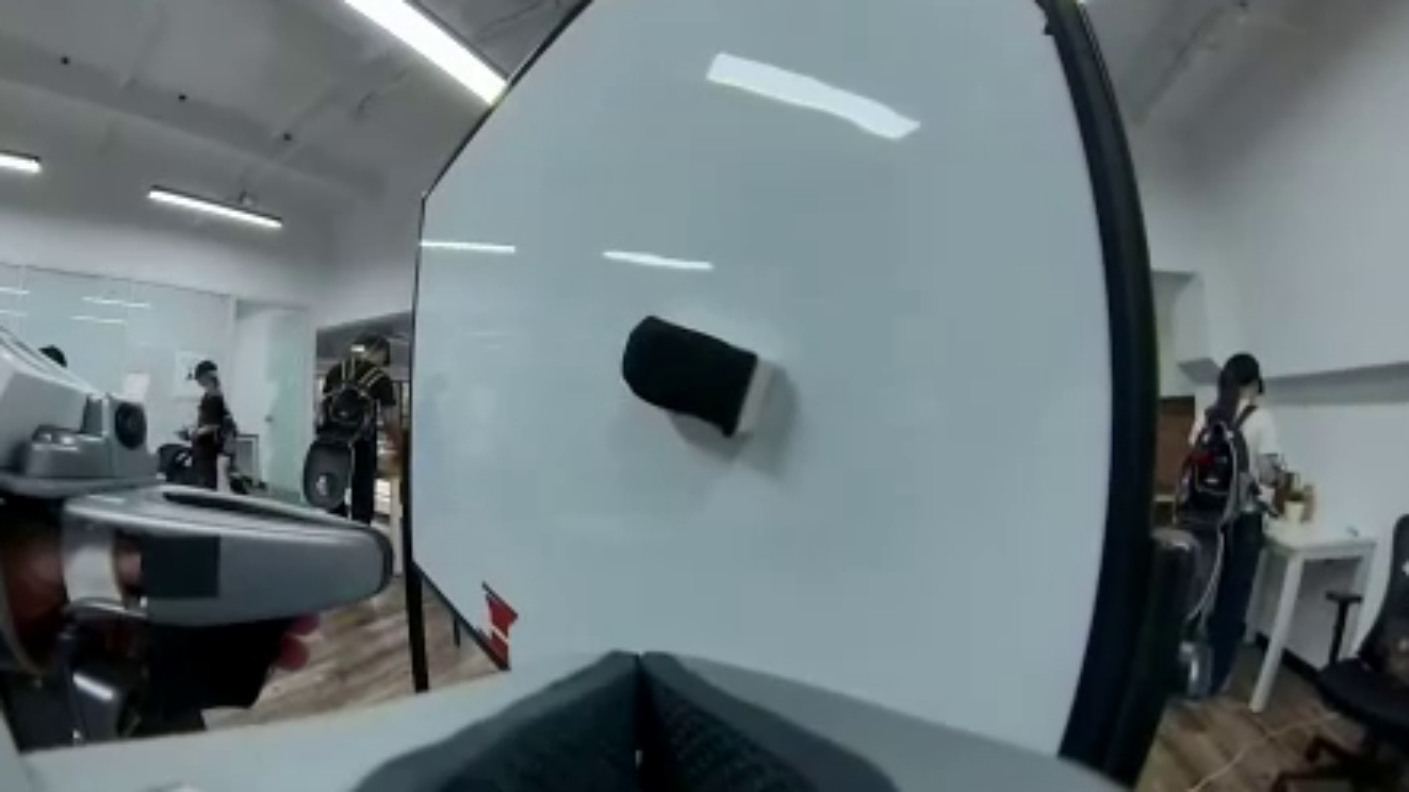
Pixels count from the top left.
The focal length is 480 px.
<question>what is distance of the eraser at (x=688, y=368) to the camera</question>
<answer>314mm</answer>
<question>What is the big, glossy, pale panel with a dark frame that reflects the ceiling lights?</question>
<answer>A whiteboard</answer>
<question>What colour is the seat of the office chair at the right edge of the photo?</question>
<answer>The office chair's seat is black.</answer>
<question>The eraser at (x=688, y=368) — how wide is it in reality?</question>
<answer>58mm</answer>
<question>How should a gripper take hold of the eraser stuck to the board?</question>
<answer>Close the jaws gently around the sides of its dark body, then pull it straight away from the board.</answer>
